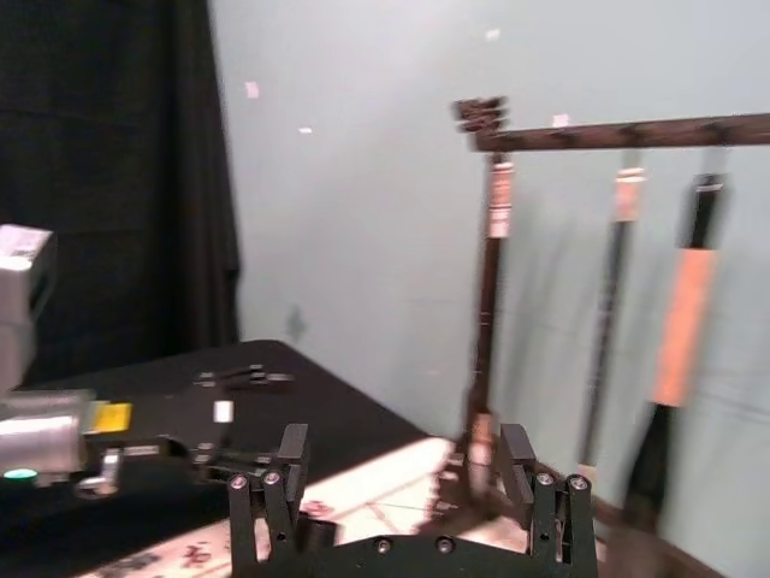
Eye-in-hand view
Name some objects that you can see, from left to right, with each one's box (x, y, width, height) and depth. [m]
1. black curtain: [0, 0, 239, 383]; 0.838 m
2. black brush with orange handle: [622, 173, 105, 362]; 0.261 m

